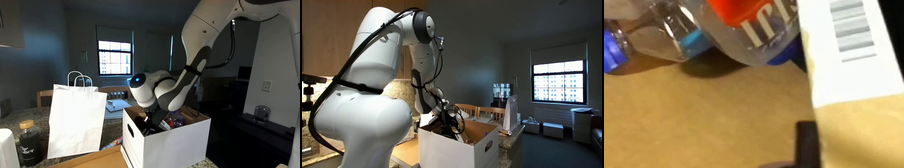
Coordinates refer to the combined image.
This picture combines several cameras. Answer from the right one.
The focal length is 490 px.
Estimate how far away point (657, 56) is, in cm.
32.0
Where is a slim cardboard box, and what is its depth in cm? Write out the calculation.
Pixel: (867, 134)
Opposite edges: (810, 87), (896, 61)
Size in the image = √((896 - 810)² + (87 - 61)²) = 90 px
Real size ≈ 2.8 cm
Depth = focal length · real size / size in the image = 490 · 2.8 / 90 = 15.2 cm
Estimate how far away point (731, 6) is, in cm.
22.9
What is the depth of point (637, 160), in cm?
28.8
